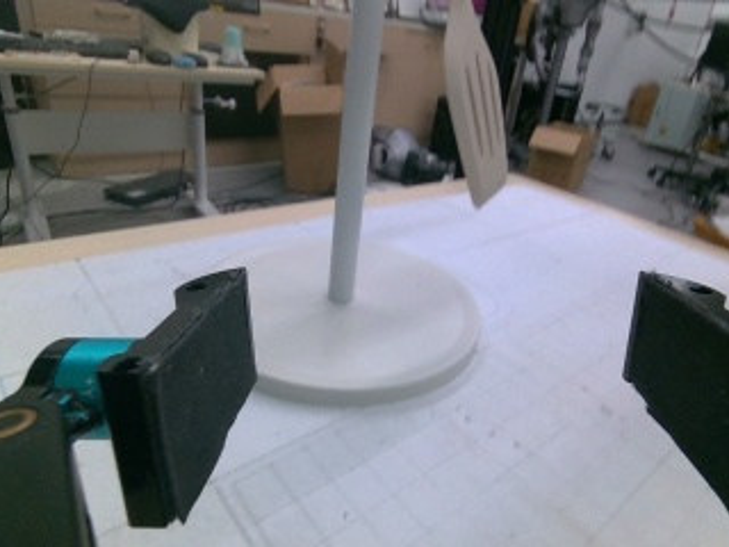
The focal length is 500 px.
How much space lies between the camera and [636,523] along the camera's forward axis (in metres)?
0.230

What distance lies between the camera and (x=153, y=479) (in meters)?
0.068

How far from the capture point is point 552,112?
371.4 cm

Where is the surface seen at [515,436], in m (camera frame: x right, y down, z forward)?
(0.086, 0.092, 0.274)

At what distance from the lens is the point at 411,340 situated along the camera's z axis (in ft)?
1.083

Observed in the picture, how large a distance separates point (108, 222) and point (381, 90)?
178.5 centimetres

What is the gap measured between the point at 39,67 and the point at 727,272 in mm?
1571

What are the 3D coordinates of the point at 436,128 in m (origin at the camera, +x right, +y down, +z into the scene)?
(0.476, -0.953, 3.235)

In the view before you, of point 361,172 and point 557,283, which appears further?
point 557,283

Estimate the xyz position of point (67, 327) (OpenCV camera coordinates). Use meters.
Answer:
(-0.191, 0.035, 0.328)

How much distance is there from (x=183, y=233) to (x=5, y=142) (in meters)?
2.391

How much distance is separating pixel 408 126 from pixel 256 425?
321.6cm

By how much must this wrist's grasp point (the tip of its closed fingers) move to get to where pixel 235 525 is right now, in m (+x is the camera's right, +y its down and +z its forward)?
(-0.071, 0.101, 0.102)

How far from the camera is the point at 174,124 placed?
1.990 metres

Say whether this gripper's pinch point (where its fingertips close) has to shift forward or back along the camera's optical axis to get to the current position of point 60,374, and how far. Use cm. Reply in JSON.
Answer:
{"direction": "back", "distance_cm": 3.4}

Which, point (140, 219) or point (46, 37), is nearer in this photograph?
point (46, 37)

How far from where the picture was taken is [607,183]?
10.999 ft

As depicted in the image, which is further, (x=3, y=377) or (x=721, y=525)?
(x=3, y=377)

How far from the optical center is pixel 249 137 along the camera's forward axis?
2.584m

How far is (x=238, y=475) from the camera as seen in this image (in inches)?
9.38

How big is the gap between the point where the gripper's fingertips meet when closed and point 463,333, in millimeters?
240

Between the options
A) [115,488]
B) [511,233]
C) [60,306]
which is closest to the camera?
[115,488]

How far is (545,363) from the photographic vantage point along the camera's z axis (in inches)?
13.30

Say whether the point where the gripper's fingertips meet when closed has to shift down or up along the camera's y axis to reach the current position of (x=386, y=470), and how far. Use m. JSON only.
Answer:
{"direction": "down", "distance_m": 0.091}

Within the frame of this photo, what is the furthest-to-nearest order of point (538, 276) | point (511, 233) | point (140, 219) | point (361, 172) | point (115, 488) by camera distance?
point (140, 219)
point (511, 233)
point (538, 276)
point (361, 172)
point (115, 488)

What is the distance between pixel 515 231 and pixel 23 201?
6.194 ft

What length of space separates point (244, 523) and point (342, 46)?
9.225ft
